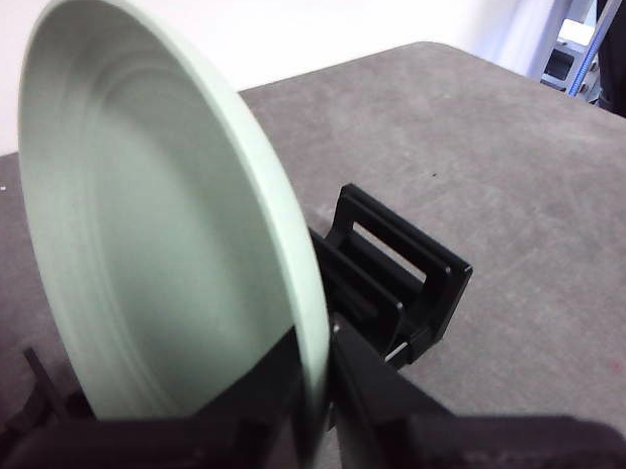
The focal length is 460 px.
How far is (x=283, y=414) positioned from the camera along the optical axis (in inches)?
3.17

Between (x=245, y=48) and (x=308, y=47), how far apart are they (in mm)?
115

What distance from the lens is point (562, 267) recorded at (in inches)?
16.80

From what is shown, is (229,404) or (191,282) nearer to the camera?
(229,404)

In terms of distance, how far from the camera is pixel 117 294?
20.3cm

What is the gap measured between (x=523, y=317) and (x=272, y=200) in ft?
1.129

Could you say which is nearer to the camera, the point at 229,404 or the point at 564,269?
the point at 229,404

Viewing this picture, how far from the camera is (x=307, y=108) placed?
613 millimetres

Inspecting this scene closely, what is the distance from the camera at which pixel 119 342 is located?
20.5 cm

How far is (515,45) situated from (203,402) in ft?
4.000

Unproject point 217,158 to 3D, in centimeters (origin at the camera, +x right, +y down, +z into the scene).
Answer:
(-3.0, -2.4, 14.3)

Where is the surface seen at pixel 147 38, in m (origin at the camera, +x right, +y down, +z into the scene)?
(-0.050, -0.059, 0.139)

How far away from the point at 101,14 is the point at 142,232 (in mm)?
79

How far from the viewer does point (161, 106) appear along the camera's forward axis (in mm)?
154

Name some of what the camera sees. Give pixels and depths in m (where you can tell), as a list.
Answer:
- rack [406,268]
- green plate [141,225]: 0.183 m

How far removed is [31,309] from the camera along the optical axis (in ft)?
1.118

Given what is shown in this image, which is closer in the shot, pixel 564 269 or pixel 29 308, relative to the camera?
pixel 29 308

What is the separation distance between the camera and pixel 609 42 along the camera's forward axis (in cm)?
117.8
